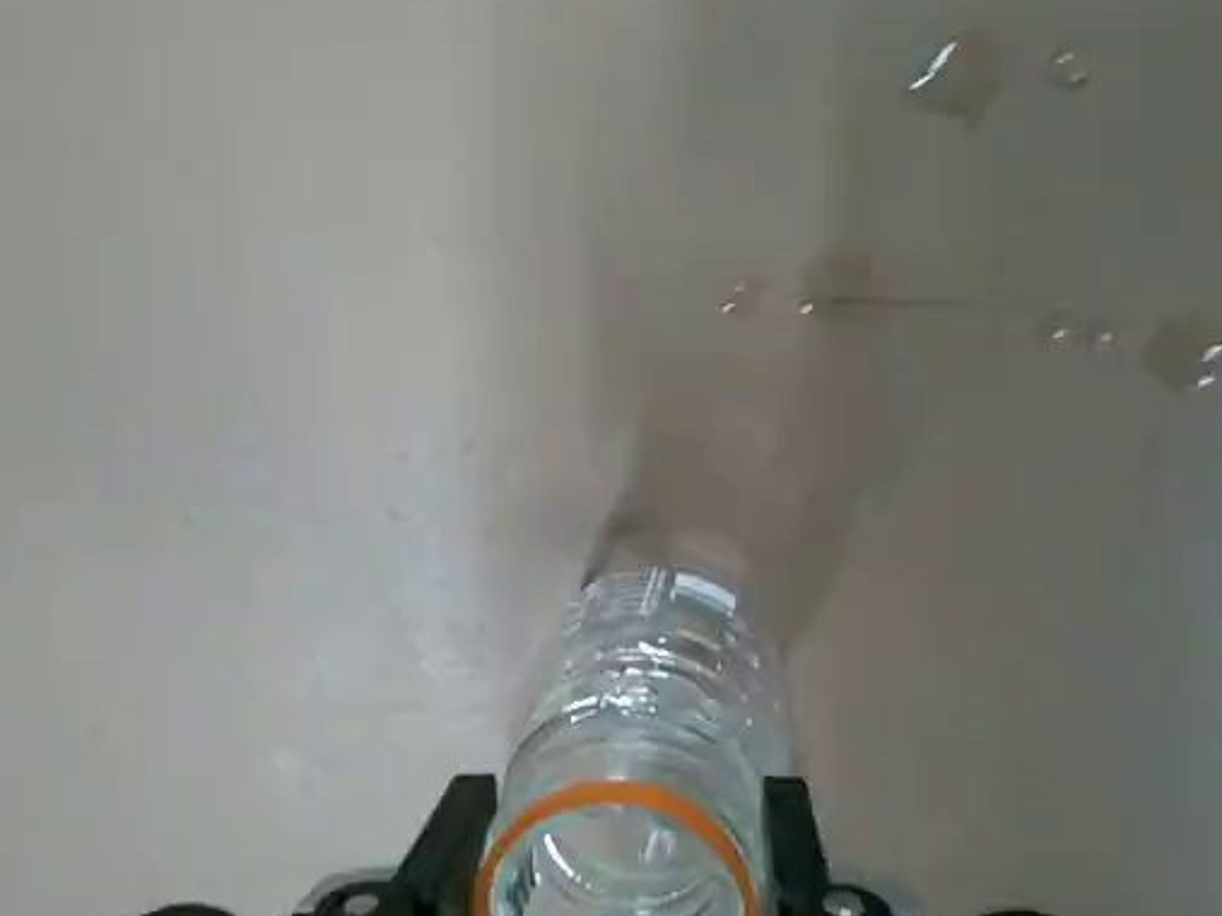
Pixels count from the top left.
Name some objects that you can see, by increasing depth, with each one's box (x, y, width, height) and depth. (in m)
water droplet: [1046, 48, 46, 44]; 0.203 m
water droplet: [906, 31, 99, 99]; 0.204 m
water droplet: [718, 280, 46, 36]; 0.215 m

